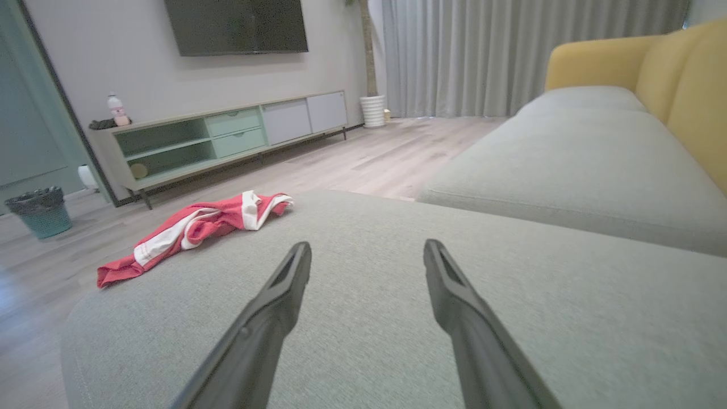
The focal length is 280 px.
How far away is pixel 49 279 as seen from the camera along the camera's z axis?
1.122 metres

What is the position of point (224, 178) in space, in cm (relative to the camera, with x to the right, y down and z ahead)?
(-110.8, -38.9, 222.3)

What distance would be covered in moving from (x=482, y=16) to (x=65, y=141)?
160.13 inches

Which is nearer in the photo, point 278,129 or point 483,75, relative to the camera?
point 278,129

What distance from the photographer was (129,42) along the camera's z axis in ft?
5.610

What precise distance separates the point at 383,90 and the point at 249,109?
94.92 inches

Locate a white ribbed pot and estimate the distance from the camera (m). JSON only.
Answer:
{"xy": [374, 111], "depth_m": 3.486}

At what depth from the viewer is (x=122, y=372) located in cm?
25.7

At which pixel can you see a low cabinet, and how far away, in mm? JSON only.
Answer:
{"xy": [226, 136], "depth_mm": 2040}

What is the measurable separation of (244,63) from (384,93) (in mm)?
2213

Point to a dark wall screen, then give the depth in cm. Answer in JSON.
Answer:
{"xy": [235, 25], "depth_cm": 212.7}

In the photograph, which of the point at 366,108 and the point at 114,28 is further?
the point at 366,108

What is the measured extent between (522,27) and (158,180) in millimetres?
3678

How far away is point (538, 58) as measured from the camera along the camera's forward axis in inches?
115.21

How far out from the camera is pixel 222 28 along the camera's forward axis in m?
2.061

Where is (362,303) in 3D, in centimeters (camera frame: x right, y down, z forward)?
(-0.1, 7.2, 26.8)

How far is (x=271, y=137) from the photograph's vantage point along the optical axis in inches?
92.31

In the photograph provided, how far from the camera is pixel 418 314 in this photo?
0.245m

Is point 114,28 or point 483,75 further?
point 483,75

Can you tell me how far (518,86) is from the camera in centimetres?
313.8

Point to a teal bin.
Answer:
(41, 210)
